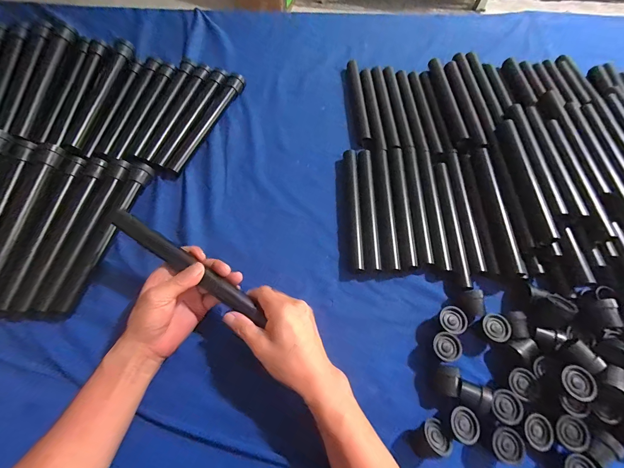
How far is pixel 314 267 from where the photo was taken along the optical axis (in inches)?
17.68

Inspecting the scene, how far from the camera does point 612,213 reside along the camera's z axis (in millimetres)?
439

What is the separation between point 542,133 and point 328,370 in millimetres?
507

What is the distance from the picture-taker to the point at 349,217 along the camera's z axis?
18.54 inches

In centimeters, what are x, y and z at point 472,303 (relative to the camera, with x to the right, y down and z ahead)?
(22.5, 9.8, 41.1)

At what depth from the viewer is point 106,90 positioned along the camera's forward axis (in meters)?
0.533

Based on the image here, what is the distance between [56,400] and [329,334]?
1.197 ft

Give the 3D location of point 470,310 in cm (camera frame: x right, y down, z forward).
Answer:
(22.1, 10.6, 40.9)

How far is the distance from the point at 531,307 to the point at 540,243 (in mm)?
93

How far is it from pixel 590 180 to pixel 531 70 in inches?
10.90

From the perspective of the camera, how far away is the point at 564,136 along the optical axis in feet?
1.596

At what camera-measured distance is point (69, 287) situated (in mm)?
398

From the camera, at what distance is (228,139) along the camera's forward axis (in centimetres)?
54.5

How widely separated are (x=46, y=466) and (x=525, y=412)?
1.660 ft

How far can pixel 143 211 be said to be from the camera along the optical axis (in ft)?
1.514

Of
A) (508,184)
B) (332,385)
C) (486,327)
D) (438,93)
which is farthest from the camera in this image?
(438,93)

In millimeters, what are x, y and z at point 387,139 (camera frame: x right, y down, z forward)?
(139, -173, 535)

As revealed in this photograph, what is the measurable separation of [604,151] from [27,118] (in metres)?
0.931

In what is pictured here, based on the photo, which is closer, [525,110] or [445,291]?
[445,291]

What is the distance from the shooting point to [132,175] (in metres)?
0.473

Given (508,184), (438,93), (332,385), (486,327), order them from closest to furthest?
(332,385) → (486,327) → (508,184) → (438,93)

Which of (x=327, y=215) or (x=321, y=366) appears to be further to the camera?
(x=327, y=215)

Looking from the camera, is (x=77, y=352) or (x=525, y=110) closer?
(x=77, y=352)
